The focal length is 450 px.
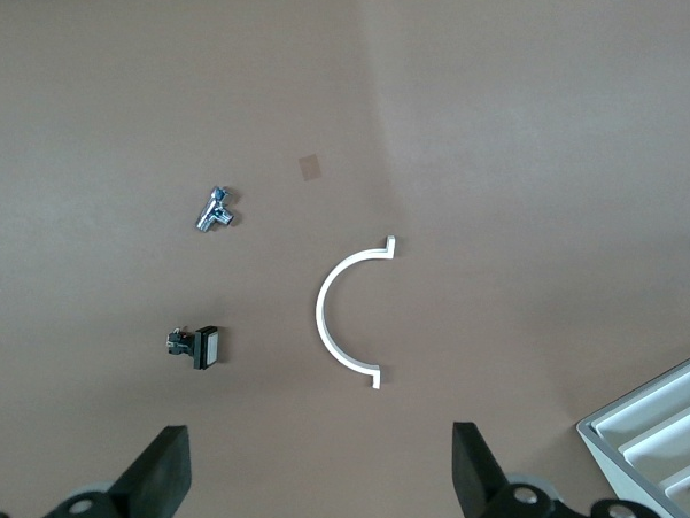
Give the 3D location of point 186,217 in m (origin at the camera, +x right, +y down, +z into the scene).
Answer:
(-0.205, -0.053, 0.578)

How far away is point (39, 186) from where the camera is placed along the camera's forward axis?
57.7 cm

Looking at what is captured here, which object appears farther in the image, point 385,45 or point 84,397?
point 84,397

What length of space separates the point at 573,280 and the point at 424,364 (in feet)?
0.74

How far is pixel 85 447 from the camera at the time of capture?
609 mm

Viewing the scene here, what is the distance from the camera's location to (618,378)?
589 mm

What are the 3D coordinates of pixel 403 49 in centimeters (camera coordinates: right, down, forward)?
(7.3, -26.1, 55.5)

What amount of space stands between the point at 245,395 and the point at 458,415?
0.951ft

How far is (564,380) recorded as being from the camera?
0.59 metres

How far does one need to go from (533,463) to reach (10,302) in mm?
738

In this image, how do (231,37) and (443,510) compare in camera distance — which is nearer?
(231,37)

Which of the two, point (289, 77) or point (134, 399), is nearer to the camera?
point (289, 77)

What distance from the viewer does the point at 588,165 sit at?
1.850ft

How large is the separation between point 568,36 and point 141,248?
60.7 centimetres

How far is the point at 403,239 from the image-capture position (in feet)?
1.89

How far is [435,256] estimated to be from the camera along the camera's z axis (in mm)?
578

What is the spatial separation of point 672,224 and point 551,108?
22.0 centimetres

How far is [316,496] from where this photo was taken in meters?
0.61

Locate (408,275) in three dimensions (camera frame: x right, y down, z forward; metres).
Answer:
(0.082, 0.021, 0.580)

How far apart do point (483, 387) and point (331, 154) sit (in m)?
0.37

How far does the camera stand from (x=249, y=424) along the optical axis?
1.975 feet
